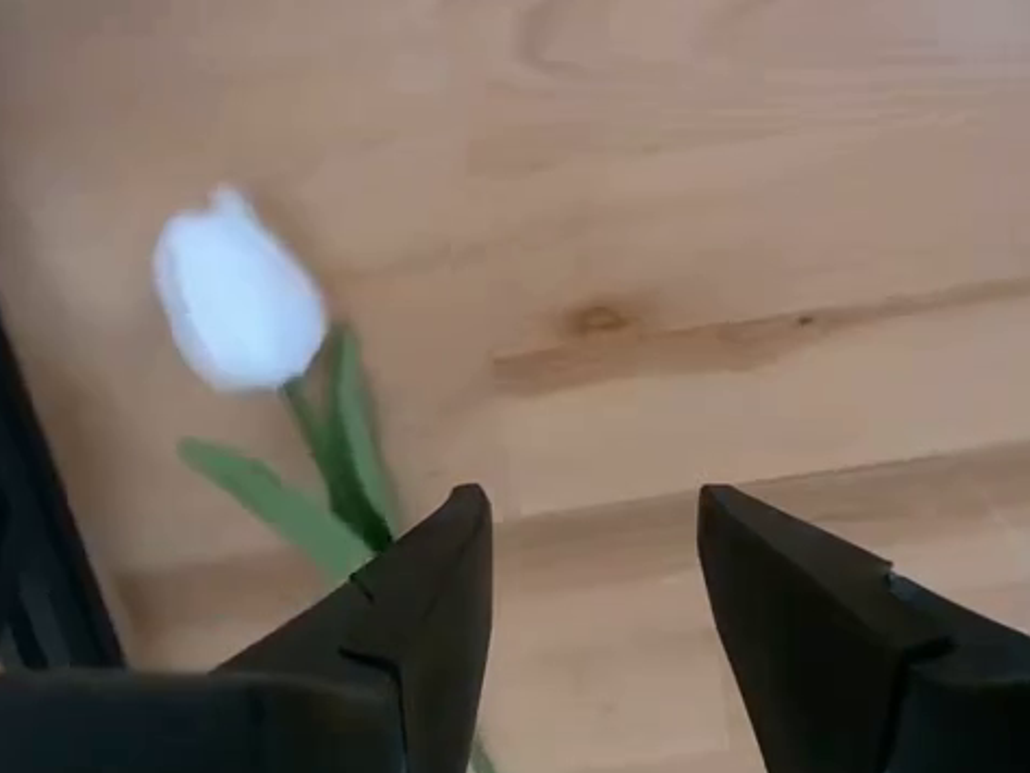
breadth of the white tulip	4 cm.
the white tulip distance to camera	17 cm.
